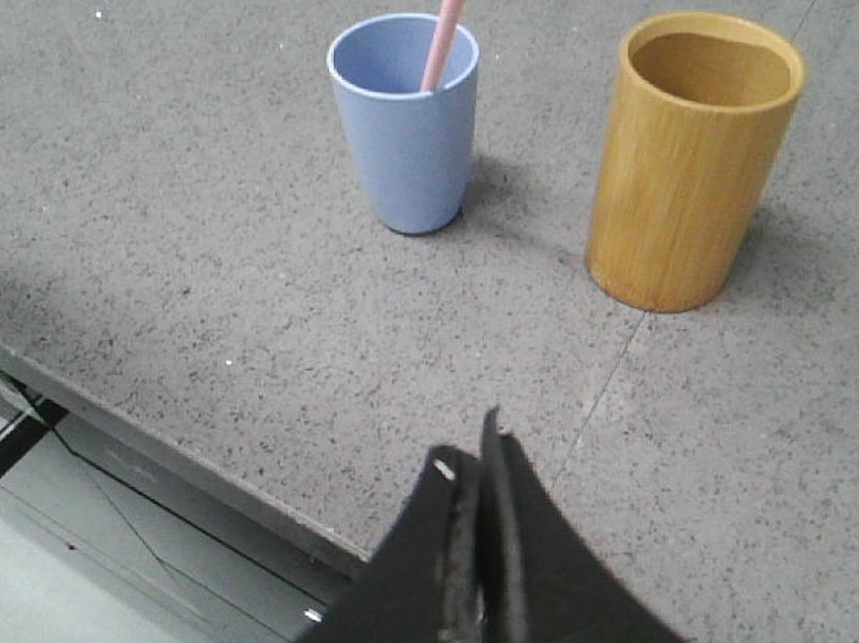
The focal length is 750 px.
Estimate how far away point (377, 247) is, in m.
0.447
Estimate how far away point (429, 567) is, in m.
0.079
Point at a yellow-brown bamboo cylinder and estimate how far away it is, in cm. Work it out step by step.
Pixel: (709, 81)
Edges: (620, 299), (730, 16)
Apparent span = sqrt((730 - 620)**2 + (299 - 16)**2) = 304 px
Actual span ~ 14.8 cm
Distance from the camera = focal length * actual span / apparent span = 750 * 14.8 / 304 = 36.5 cm
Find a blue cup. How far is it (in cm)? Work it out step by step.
Pixel: (411, 135)
Edges: (403, 14), (403, 231)
Apparent span = 231 - 14 = 217 px
Actual span ~ 12.0 cm
Distance from the camera = focal length * actual span / apparent span = 750 * 12.0 / 217 = 41.5 cm
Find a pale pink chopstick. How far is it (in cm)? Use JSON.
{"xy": [447, 13], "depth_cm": 31.2}
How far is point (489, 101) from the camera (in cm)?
54.3
